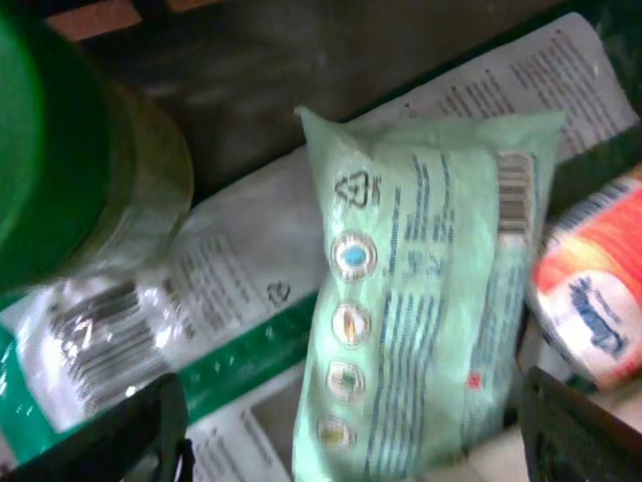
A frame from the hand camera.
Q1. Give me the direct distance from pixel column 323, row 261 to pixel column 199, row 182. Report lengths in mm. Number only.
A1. 52

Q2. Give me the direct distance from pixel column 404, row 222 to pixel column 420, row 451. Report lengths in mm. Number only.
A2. 74

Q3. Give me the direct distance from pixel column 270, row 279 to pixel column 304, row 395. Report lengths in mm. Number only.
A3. 42

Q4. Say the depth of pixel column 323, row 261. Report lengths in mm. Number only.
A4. 157

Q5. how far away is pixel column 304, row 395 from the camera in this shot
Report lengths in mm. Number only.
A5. 140

